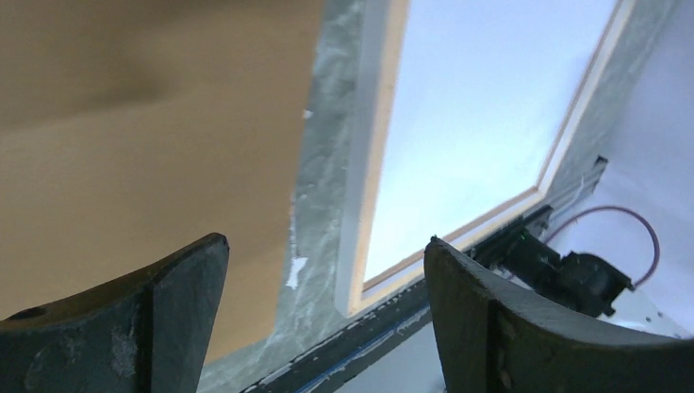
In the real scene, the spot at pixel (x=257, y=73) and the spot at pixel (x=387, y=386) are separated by 0.553 meters, point to point.
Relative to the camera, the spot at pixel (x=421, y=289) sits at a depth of 0.498 meters.
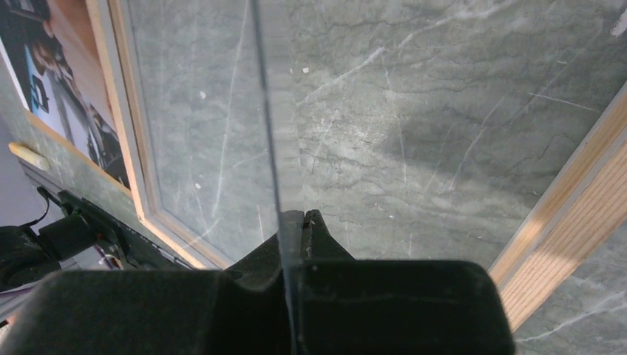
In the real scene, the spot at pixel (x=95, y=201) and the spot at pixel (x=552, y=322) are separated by 0.581 meters, point to point.
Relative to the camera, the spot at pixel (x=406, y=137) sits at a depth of 0.160 meters.
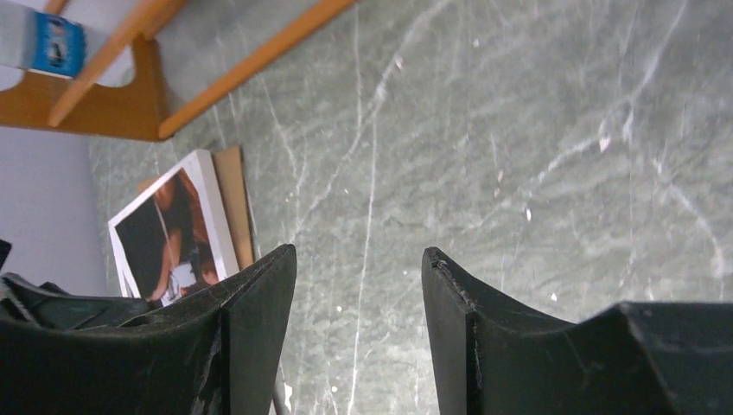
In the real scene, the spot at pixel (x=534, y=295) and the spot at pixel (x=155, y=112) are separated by 0.595 meters, point to point.
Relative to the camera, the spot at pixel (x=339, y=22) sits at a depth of 0.407 meters.
